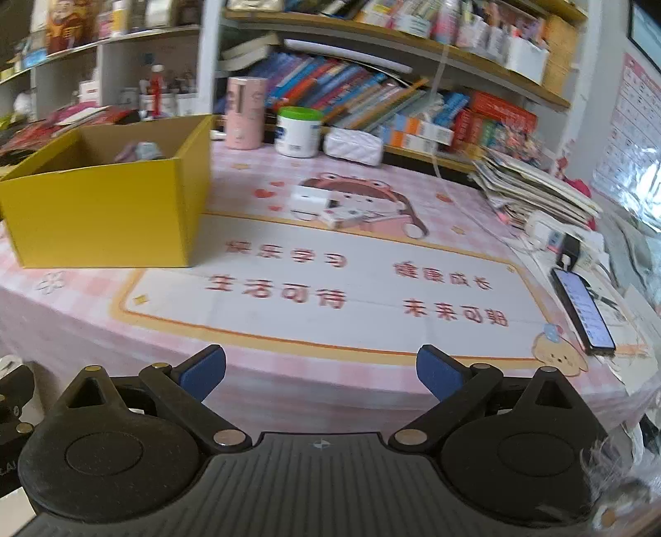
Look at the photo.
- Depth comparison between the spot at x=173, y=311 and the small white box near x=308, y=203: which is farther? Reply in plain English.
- That would be the small white box near x=308, y=203.
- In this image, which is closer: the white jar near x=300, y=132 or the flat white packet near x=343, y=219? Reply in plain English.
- Looks like the flat white packet.
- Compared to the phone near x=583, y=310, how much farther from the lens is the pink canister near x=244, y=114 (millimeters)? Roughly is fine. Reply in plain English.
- About 257 millimeters further away.
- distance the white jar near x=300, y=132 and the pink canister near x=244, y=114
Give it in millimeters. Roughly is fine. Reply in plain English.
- It comes to 128 millimeters.
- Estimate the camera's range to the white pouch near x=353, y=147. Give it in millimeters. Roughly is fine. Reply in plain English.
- I'd estimate 617 millimeters.
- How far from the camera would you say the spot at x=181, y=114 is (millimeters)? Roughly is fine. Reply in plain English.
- That's 806 millimeters.
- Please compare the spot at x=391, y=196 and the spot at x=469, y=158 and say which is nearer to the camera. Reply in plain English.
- The spot at x=391, y=196 is the nearer one.
